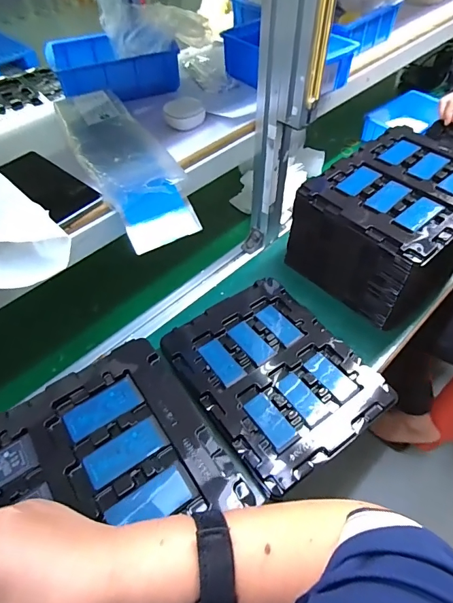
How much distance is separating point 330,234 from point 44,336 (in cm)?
51.5

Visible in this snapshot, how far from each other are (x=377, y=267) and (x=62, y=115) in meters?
0.53

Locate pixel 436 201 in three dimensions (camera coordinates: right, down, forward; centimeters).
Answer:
(31.7, -15.2, 59.9)

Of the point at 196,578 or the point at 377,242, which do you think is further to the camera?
the point at 377,242

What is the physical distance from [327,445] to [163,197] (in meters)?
0.38

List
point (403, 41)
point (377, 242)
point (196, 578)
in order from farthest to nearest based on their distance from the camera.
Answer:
point (403, 41) > point (377, 242) > point (196, 578)

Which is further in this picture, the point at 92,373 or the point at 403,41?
the point at 403,41

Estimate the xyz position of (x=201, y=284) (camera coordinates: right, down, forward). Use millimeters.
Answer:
(-45, -30, 716)

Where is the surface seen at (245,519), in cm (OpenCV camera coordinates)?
(1.4, 15.4, 27.9)

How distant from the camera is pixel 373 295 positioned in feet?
2.08

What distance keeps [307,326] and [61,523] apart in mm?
442

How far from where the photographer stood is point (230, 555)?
254 millimetres

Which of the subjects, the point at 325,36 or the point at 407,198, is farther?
the point at 407,198

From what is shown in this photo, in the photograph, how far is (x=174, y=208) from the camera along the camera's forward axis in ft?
1.71

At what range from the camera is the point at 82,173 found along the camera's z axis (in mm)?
531

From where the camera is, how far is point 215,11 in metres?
1.47

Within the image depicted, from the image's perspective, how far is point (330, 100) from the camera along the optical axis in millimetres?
723

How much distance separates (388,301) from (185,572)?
1.613ft

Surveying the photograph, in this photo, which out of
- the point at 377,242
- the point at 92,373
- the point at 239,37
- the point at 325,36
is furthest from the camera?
the point at 239,37

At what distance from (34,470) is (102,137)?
44.7 centimetres

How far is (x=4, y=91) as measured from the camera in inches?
36.79

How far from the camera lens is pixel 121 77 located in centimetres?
63.4

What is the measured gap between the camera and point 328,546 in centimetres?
25.4
